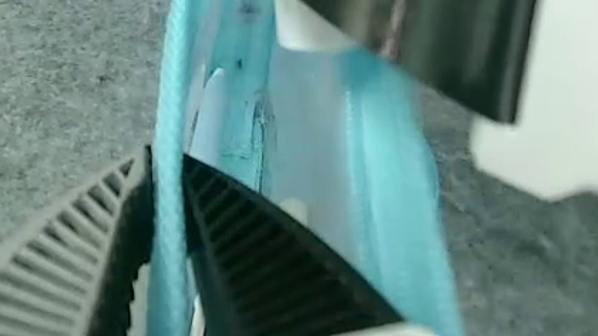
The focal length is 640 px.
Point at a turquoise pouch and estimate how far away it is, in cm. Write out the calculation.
Location: (359, 145)
Endpoints: (157, 130), (413, 88)
Apparent size = sqrt((413 - 157)^2 + (130 - 88)^2) = 259 px
True size: about 5.2 cm
Distance from the camera = focal length * true size / apparent size = 640 * 5.2 / 259 = 12.8 cm
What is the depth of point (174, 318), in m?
0.110
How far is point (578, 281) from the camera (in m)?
0.311
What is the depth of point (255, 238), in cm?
10.3
